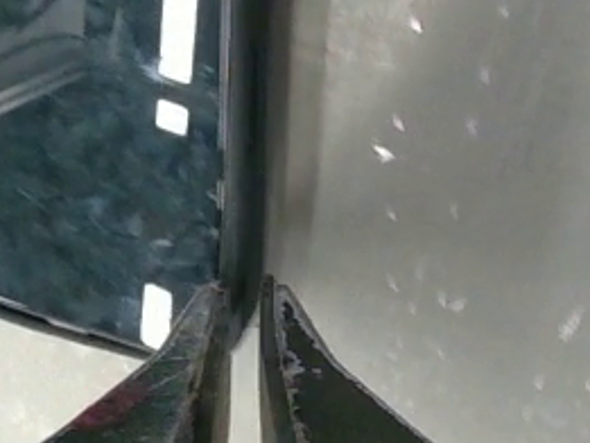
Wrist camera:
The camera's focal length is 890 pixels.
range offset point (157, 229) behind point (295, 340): 3.9cm
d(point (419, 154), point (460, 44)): 1.9cm
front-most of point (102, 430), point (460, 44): point (102, 430)
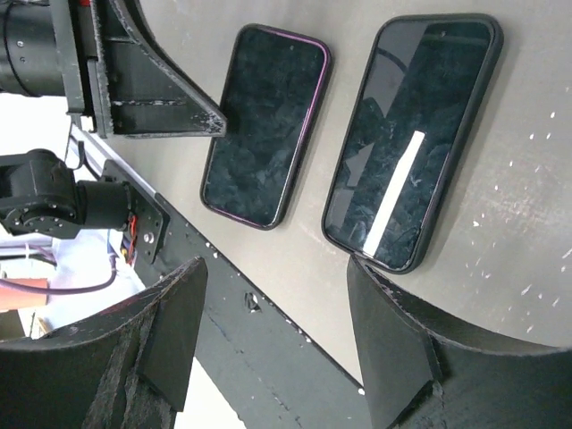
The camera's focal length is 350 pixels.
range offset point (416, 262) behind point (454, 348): 14.7cm
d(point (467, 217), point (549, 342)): 7.2cm
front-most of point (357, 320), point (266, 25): point (357, 320)
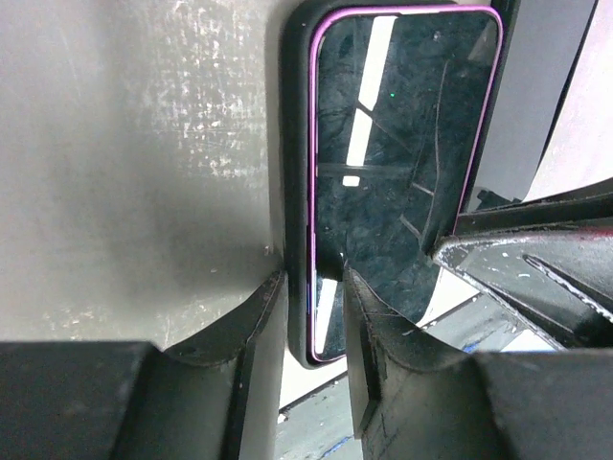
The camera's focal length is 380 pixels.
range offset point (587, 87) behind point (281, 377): 13.9cm
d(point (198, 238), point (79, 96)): 5.1cm
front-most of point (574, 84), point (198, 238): point (198, 238)
